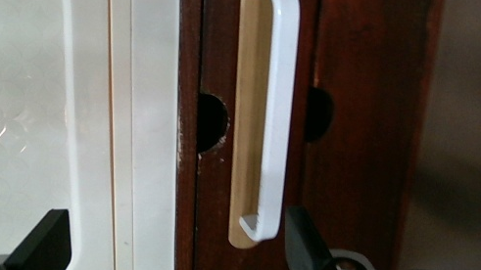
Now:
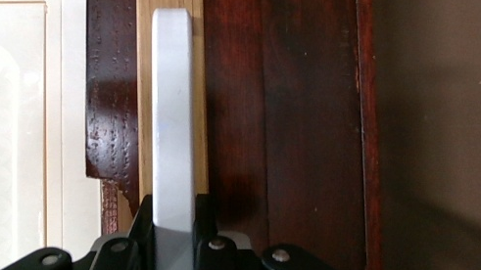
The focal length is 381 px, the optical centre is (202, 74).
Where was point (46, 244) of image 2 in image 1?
[110, 203]
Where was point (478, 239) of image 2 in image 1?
out of view
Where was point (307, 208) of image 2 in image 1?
[368, 142]
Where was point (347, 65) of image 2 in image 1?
[423, 4]
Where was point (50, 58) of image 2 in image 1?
out of view
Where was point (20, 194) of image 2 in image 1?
[76, 152]
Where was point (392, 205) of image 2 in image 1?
[444, 137]
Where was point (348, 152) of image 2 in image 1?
[408, 89]
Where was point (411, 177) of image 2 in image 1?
out of view
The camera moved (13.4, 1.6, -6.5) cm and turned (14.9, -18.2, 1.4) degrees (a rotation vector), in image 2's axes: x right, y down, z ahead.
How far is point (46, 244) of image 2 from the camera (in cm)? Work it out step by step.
Match in image 1: (110, 203)
Lens distortion: small
Without the rotation = (110, 203) rotated by (-14.9, 18.2, -1.4) degrees = (234, 323)
Parallax in x = 234 - 46 = 188 px
Pixels from centre = 234 - 202 = 32 px
Depth = (focal length * move right - pixels from centre * move ahead) / parallax = (381 * 13.4 - 32 * (-6.5)) / 188 = (5105.4 - (-208)) / 188 = 5313.4 / 188 = 28.3 cm
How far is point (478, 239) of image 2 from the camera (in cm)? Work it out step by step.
Match in image 1: out of view, so can't triangulate
Depth ≈ 18.1 cm
